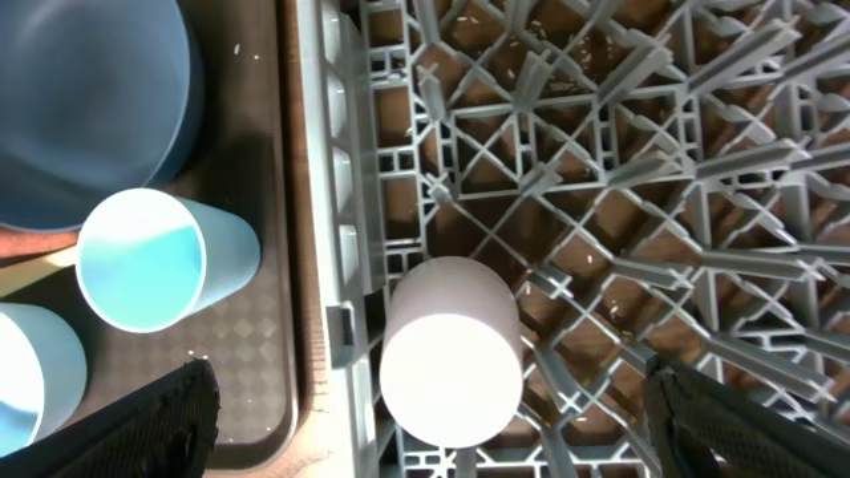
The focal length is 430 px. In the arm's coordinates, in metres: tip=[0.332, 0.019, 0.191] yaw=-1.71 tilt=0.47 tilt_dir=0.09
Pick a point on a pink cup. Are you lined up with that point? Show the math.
Pink cup: at (449, 348)
Where the gripper would land: (442, 330)
Offset right in the image ≈ 0.003 m
Offset up in the image ≈ -0.007 m
Image right, in the arm's axes = (cos(yaw), sin(yaw)) = (cos(-1.71), sin(-1.71)) = (-0.139, -0.990)
Image up, in the arm's axes = (-sin(yaw), cos(yaw)) = (0.990, -0.139)
Move = offset right * image right + offset up * image up = 0.003 * (-0.139, -0.990) + (-0.007) * (0.990, -0.139) = (-0.007, -0.002) m
Target = tip + move = (0.332, 0.019) + (-0.007, -0.002) = (0.325, 0.017) m
Length of the move = sqrt((-0.007)^2 + (-0.002)^2) = 0.007 m
Lined up (within 0.02 m)? 0.007 < 0.02, so yes
